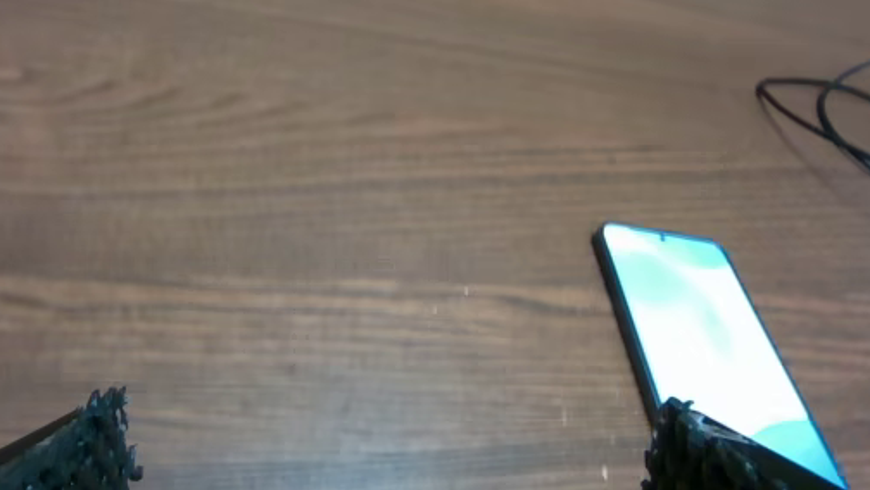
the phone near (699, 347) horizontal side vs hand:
right
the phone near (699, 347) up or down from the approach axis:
down
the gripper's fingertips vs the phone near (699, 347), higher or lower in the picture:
lower
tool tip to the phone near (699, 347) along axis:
130 mm
